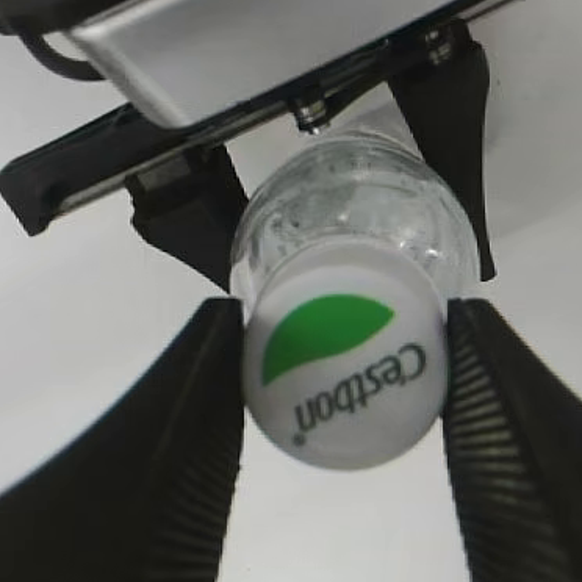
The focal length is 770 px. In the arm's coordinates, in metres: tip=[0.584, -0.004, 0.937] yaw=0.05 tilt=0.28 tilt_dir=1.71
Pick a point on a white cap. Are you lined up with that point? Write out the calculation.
White cap: at (343, 380)
Going straight down, the gripper lands at: (347, 356)
Error right in the picture ≈ -0.001 m
Error up in the picture ≈ 0.001 m
Picture right, in the arm's axes = (cos(yaw), sin(yaw)) = (cos(0.05), sin(0.05)) = (0.999, 0.050)
Picture up, in the arm's axes = (-sin(yaw), cos(yaw)) = (-0.050, 0.999)
Move = error right × picture right + error up × picture up = -0.001 × (0.999, 0.050) + 0.001 × (-0.050, 0.999) = (-0.001, 0.001) m
Goal = tip + move = (0.584, -0.004) + (-0.001, 0.001) = (0.583, -0.003) m
Length of the move = √((-0.001)² + 0.001²) = 0.001 m
Lined up (within 0.02 m)? 0.001 < 0.02, so yes
